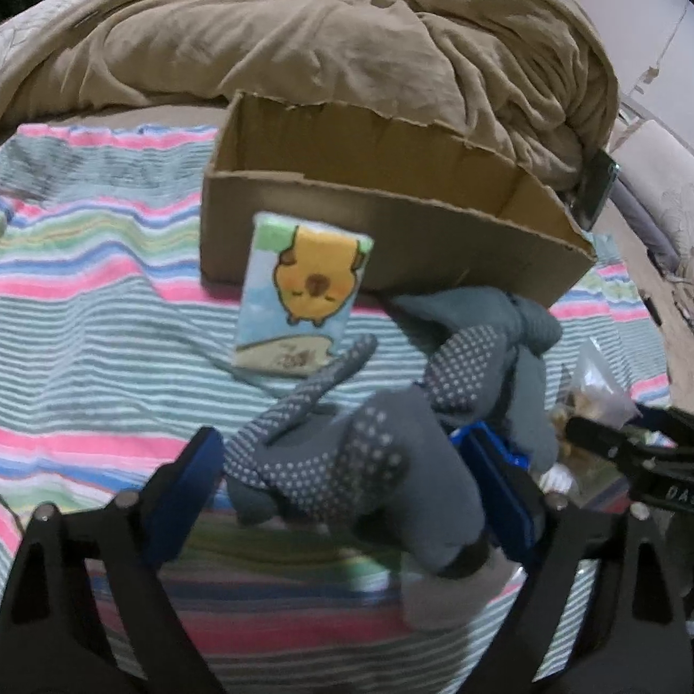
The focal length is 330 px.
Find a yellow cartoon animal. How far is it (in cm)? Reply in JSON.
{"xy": [301, 298], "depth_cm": 12.3}
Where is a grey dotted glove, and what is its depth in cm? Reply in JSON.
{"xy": [369, 464], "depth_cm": 8.1}
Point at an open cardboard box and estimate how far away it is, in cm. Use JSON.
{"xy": [394, 245], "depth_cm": 15.0}
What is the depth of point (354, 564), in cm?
11.4
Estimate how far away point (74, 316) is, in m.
0.13
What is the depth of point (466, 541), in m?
0.08
